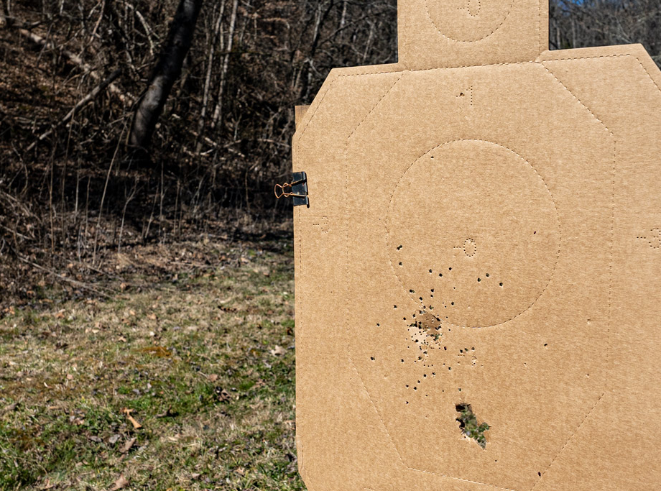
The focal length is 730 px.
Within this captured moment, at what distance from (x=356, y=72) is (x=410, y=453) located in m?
0.88

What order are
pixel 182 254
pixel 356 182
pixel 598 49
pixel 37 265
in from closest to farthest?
pixel 598 49 → pixel 356 182 → pixel 37 265 → pixel 182 254

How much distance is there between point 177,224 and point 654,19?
25.1m

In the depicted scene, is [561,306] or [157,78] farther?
[157,78]

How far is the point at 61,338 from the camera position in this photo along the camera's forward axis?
5.53m

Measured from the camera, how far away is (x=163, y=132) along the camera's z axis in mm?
11261

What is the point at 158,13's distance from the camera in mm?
11933

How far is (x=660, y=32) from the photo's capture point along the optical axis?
27198 mm

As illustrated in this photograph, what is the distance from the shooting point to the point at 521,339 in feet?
5.02

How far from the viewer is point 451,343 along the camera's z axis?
1612mm

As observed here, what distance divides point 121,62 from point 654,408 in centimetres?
1057

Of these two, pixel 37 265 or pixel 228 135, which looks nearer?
pixel 37 265

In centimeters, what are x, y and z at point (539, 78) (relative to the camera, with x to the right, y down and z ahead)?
(42, -33, 149)

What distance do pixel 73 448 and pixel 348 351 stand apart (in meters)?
2.74

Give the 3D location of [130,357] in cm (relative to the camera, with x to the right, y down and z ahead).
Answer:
(-141, 79, 514)

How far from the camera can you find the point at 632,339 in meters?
1.41

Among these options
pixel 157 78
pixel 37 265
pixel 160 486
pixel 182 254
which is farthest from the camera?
pixel 157 78

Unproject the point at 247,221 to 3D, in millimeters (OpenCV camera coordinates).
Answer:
(-1135, -319, 10067)

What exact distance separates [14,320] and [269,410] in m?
2.57

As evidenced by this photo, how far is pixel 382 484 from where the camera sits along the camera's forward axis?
5.59ft

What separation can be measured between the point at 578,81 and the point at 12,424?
3.68 metres

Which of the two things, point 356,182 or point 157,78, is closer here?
point 356,182

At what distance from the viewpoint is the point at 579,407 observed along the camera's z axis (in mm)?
1467
